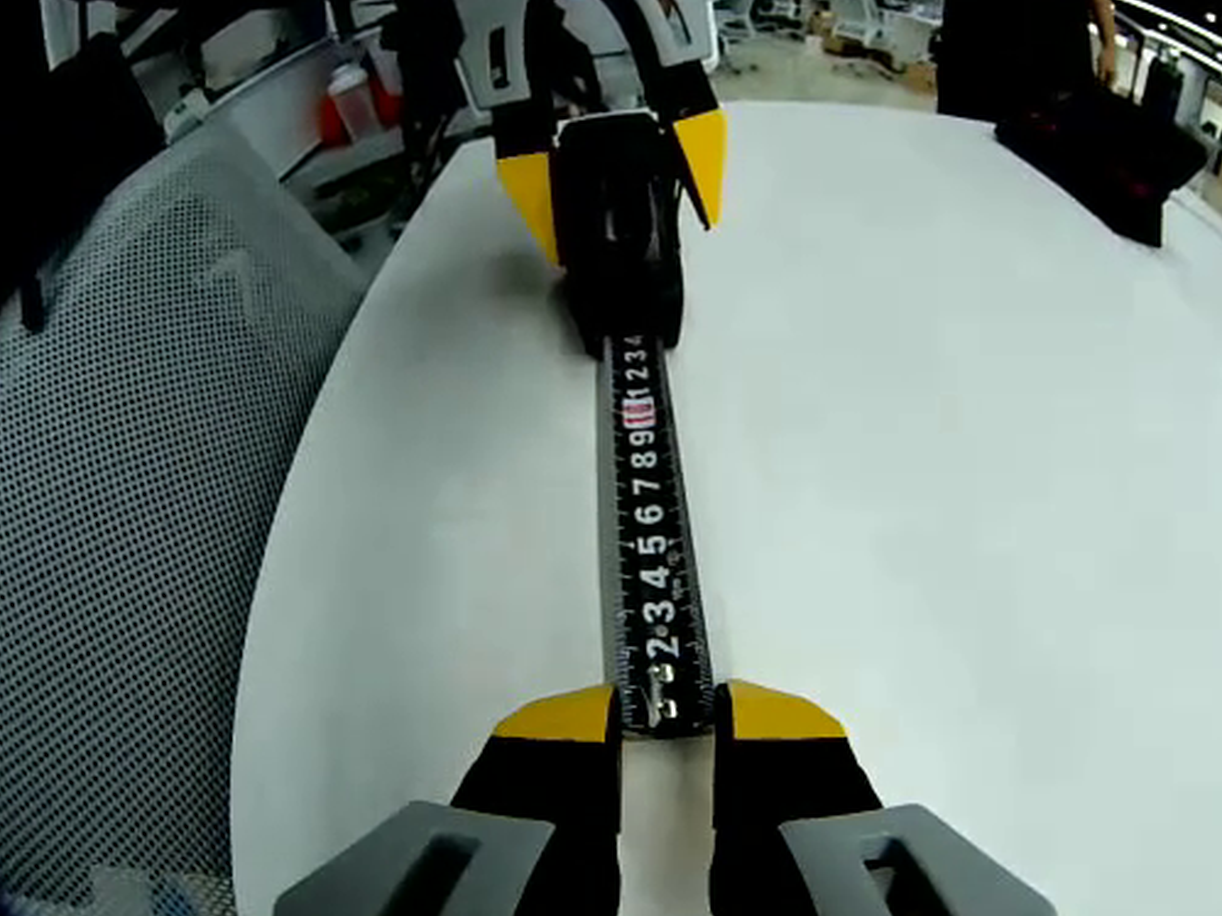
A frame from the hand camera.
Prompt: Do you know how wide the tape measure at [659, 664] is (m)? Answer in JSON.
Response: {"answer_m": 0.026}

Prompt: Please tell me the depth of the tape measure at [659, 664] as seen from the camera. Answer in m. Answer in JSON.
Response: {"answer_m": 0.120}

